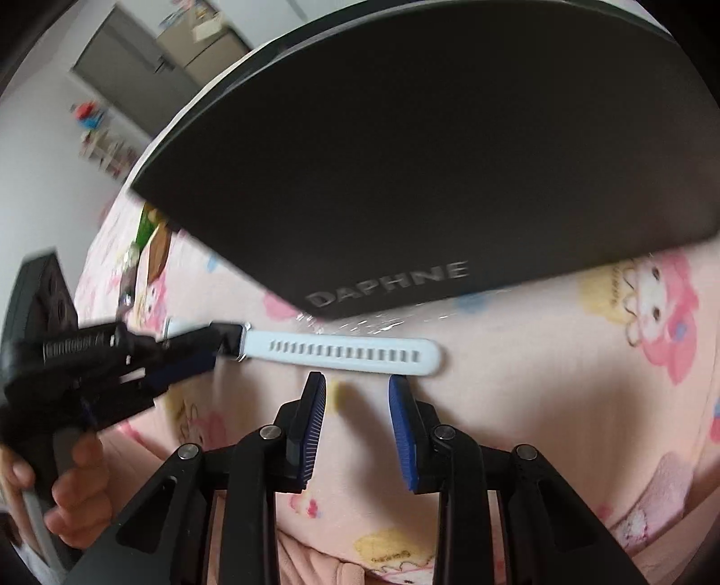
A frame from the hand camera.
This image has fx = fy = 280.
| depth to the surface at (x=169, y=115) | 170 cm |
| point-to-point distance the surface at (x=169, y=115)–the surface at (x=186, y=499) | 304 cm |
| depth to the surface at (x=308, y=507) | 11 cm |
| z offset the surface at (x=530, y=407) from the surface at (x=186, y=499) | 4 cm |
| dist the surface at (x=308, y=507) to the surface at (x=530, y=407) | 11 cm |
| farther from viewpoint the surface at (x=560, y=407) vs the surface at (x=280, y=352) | the surface at (x=280, y=352) |
